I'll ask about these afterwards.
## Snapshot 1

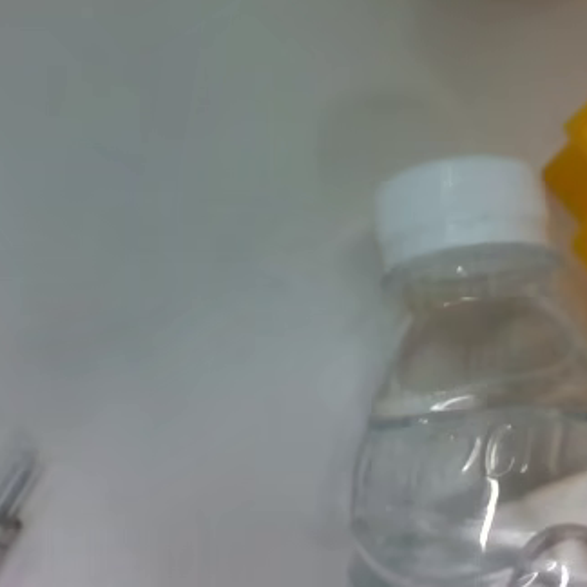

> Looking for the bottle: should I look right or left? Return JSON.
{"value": "right"}
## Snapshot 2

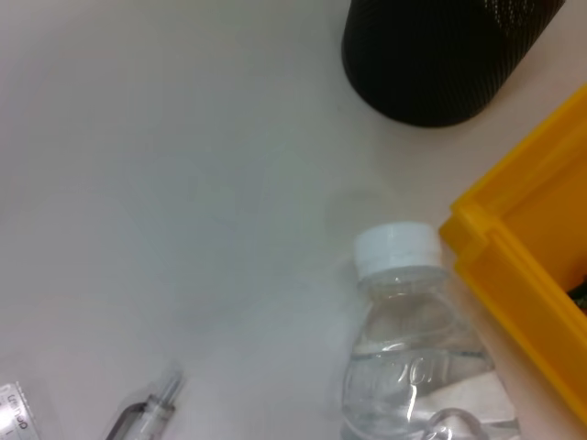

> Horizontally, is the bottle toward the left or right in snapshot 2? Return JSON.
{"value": "right"}
